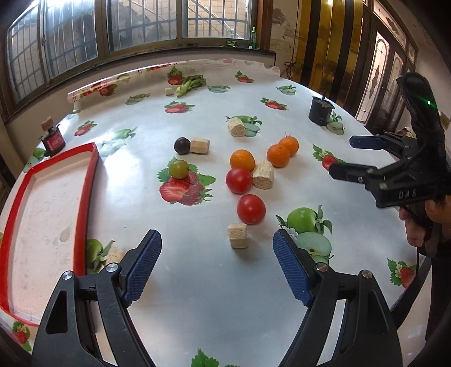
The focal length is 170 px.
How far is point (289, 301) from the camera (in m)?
0.13
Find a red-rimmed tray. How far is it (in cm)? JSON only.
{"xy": [87, 186], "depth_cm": 19.5}
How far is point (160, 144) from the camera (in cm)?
28.7
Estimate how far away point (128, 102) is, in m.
0.45
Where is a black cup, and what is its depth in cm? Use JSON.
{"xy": [320, 110], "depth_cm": 34.8}
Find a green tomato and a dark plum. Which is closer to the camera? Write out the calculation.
Green tomato: at (178, 169), depth ~ 22.2 cm
Dark plum: at (182, 145), depth ~ 25.5 cm
Comparison: 22.2 < 25.5
Closer: green tomato
